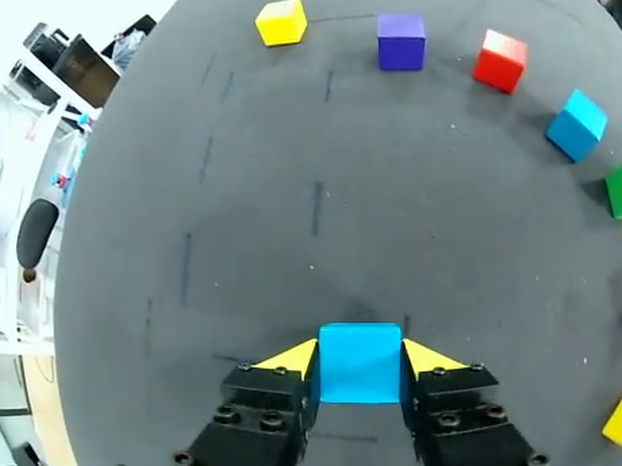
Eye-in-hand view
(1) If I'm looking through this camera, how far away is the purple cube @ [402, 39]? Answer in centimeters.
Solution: I'd estimate 14.1 cm.
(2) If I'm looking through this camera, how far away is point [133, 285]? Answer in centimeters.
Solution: I'd estimate 17.8 cm.
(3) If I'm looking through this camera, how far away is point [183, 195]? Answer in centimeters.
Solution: I'd estimate 18.3 cm.
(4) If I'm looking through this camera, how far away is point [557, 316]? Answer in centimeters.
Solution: I'd estimate 10.4 cm.
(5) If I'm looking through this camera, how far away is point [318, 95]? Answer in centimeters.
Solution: I'd estimate 17.6 cm.
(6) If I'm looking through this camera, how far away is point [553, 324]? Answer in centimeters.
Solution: I'd estimate 10.3 cm.
